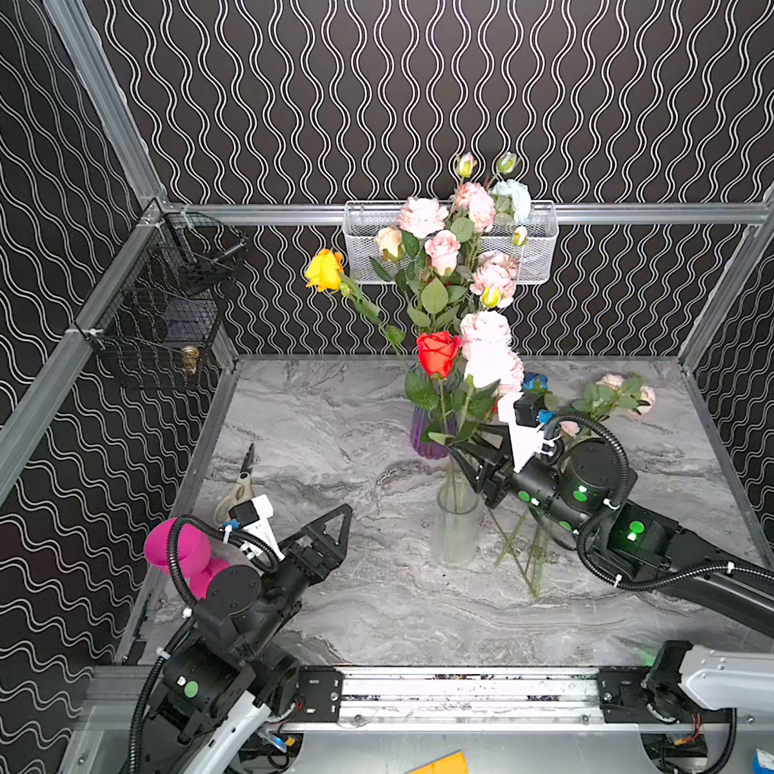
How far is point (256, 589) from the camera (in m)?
0.520
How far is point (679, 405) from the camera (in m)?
1.138
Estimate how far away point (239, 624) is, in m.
0.516
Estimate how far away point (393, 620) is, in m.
0.832
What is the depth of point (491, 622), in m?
0.830
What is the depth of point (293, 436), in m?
1.070
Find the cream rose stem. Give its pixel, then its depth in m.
(389, 240), 0.810 m
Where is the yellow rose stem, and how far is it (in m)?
(324, 267), 0.777 m
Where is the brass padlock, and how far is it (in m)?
(189, 353), 0.830 m
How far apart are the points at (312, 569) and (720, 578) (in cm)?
46.1
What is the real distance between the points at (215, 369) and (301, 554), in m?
0.781
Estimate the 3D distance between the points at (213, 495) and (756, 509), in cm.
112.5
